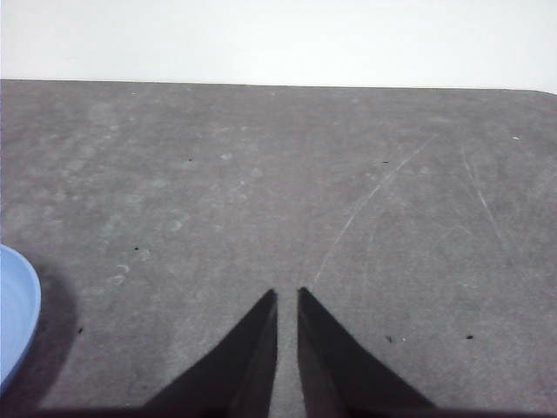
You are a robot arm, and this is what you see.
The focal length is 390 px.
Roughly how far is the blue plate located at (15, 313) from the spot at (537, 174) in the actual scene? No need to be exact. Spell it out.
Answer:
Fifty-one centimetres.
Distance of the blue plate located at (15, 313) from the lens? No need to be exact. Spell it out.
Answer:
Twenty-five centimetres.
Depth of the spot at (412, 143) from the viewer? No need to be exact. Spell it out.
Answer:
Fifty-one centimetres.
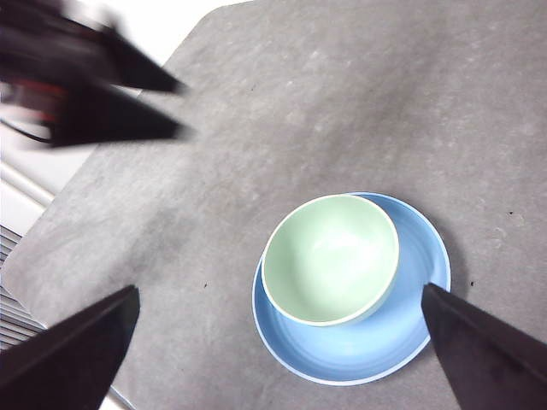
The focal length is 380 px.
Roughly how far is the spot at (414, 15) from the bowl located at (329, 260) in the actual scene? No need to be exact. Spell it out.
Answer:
Forty-three centimetres.
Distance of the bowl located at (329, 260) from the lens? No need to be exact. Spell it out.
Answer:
Forty-two centimetres.
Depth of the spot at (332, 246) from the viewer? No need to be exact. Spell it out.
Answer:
Forty-two centimetres.
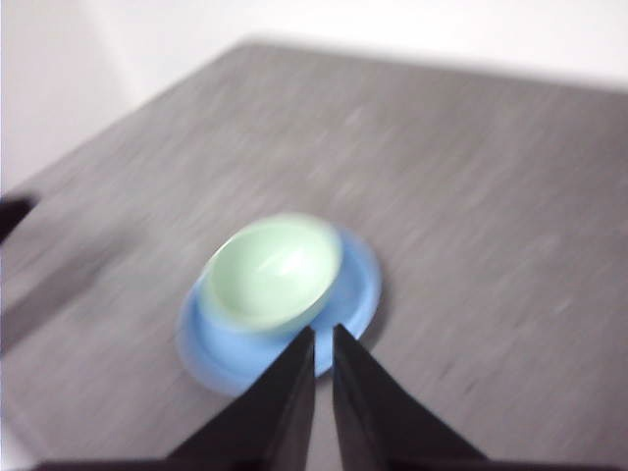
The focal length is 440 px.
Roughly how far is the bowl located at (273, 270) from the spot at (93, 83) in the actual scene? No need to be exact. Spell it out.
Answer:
One hundred sixteen centimetres.
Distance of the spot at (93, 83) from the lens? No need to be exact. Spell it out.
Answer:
One hundred thirty-four centimetres.
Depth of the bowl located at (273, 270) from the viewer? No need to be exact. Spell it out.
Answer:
Fifty centimetres.
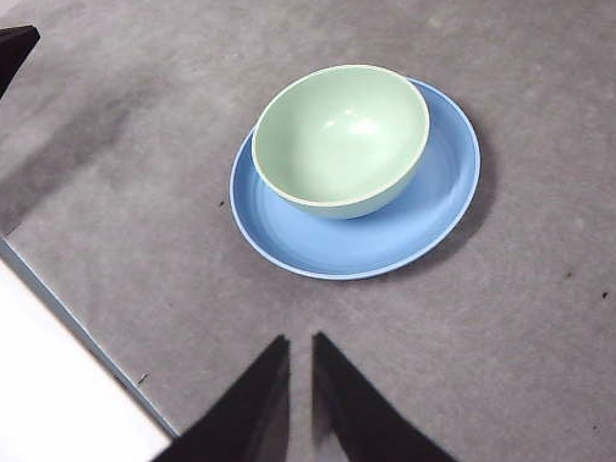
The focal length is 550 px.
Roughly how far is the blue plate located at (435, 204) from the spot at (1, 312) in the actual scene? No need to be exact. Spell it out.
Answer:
Thirty-eight centimetres.
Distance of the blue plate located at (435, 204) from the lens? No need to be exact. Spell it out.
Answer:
Forty-two centimetres.
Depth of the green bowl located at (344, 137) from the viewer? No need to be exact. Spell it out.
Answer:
Forty-seven centimetres.
